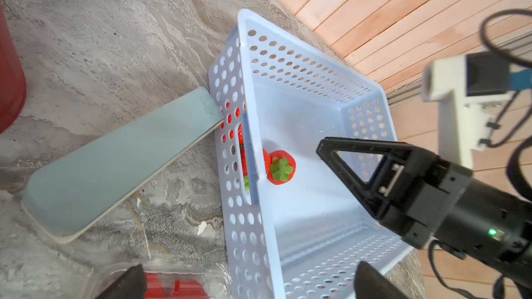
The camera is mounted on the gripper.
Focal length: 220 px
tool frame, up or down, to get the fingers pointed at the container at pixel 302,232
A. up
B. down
B
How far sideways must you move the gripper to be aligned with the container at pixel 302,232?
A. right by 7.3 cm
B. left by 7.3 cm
A
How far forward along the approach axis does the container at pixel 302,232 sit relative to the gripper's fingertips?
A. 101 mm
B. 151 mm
B
